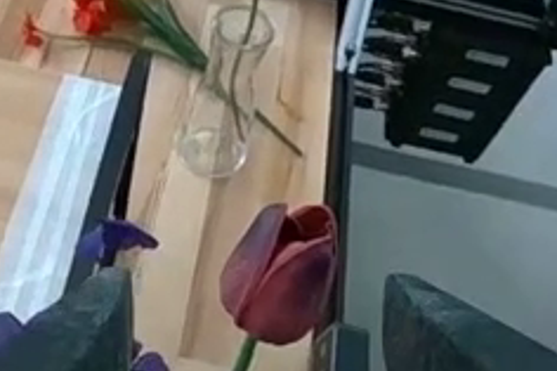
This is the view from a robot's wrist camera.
<question>Teleop here, how wide is the flower at x=279, y=268 so I can set the jaws?</question>
<answer>3.6 centimetres</answer>
<question>How far away from the viewer does the flower at x=279, y=268 sit?</question>
<answer>23.6 centimetres</answer>
